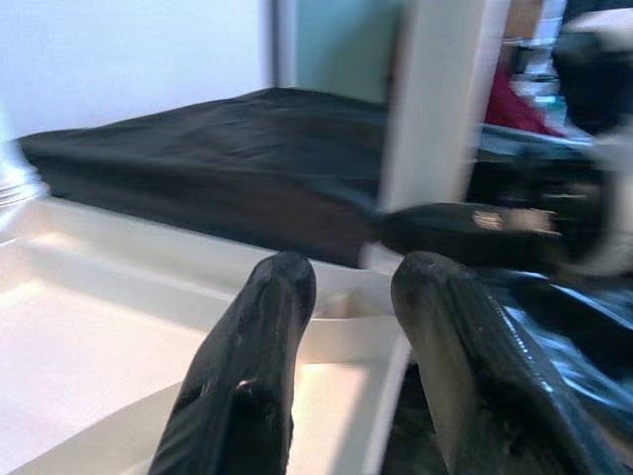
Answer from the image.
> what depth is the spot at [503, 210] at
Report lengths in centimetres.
~15.6 centimeters.
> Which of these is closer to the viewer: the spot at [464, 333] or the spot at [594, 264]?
The spot at [464, 333].
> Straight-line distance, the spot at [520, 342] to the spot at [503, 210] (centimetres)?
~10.7 centimeters.
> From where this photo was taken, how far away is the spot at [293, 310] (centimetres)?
~7.8 centimeters.
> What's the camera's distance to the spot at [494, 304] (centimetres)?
~6.9 centimeters.
